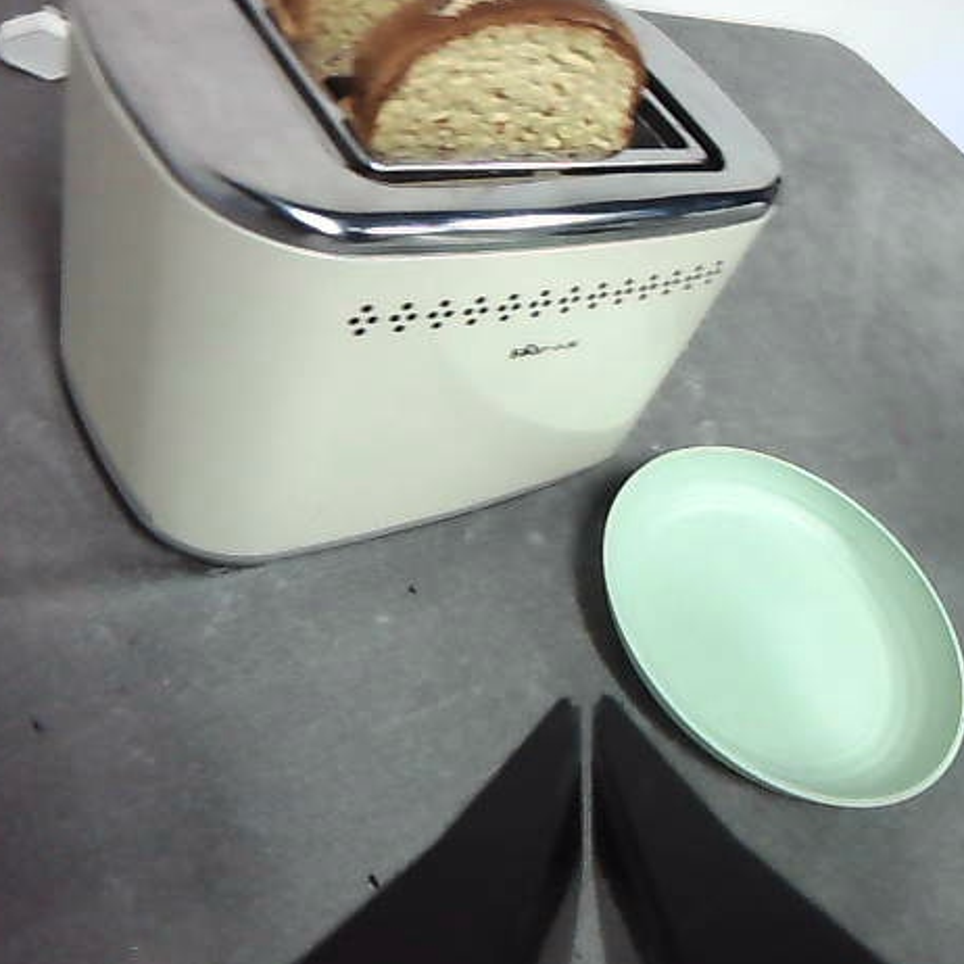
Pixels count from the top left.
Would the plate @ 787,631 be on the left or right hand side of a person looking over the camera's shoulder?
right
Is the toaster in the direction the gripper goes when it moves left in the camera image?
yes
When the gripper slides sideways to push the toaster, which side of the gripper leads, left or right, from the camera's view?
left
